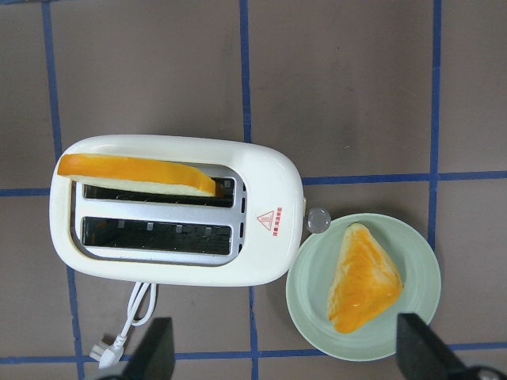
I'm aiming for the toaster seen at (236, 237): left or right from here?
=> left
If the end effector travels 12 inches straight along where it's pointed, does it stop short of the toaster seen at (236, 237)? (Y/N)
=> N
